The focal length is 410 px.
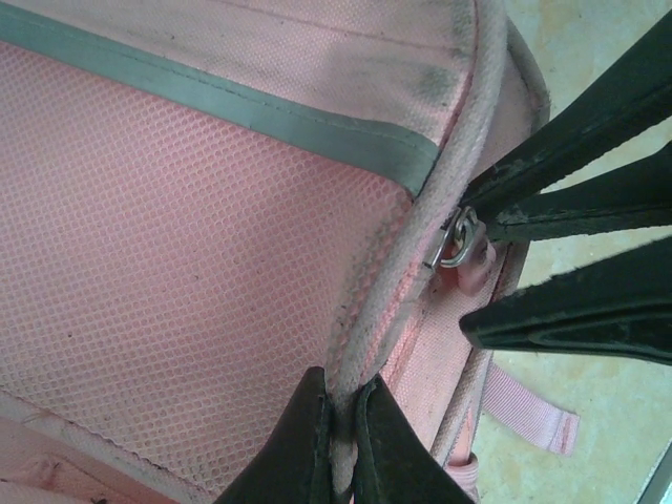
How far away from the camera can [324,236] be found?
107 mm

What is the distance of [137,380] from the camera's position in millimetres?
113

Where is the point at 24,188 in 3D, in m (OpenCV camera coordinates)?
(-0.098, -0.020, 0.129)

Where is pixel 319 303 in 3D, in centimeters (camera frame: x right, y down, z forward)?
(-0.3, 1.3, 10.3)

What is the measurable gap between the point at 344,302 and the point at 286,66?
0.070m

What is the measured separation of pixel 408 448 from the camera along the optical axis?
2.37 inches

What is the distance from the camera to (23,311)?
122mm

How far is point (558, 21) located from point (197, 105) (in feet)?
0.879

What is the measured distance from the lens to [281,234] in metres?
0.112

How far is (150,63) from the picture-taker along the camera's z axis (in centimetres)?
12.7

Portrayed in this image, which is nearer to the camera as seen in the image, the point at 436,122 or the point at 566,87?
the point at 436,122

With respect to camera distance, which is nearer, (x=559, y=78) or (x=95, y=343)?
(x=95, y=343)

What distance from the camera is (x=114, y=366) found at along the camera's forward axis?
0.375 feet

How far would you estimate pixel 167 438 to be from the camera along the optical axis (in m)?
0.108

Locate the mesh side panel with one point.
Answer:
(189, 242)

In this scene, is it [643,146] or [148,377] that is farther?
[643,146]

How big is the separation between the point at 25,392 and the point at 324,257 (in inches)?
3.79
